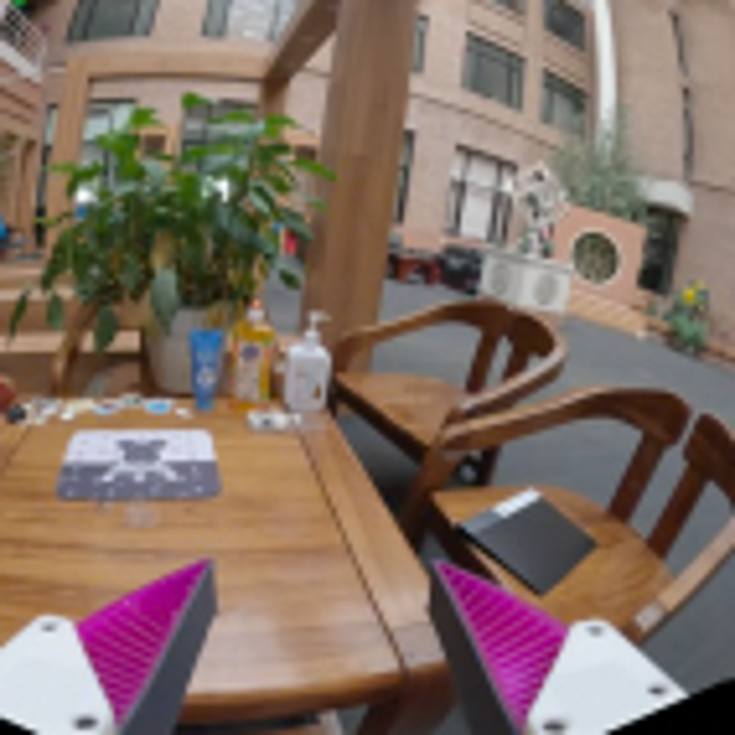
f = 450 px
**Question:** which one closer to camera, the round wooden desk located at (261, 551) or the bottle located at (302, 364)?
**Answer:** the round wooden desk

**Question:** What's the camera's distance to the leafy plant located at (183, 219)? Roughly is fine.
**Answer:** 47 in

**Question:** Determine the distance from the leafy plant located at (183, 219) to the bottle located at (302, 364). Roughly is fine.
**Answer:** 26 in

**Question:** Depth check: which is nearer the camera, the spot at (121, 235) or the spot at (2, 276)?
**Answer:** the spot at (121, 235)

**Question:** what is distance of the spot at (69, 333) to the camera
Roughly is fine.
**Answer:** 44 in

**Question:** Tell me the distance from the viewpoint to the spot at (75, 106). Roughly is fine.
**Answer:** 137 in

**Question:** which is deeper the spot at (401, 85) or the spot at (64, 385)
**Answer:** the spot at (401, 85)

**Question:** The spot at (349, 69) — depth? Roughly is fine.
**Answer:** 67 in

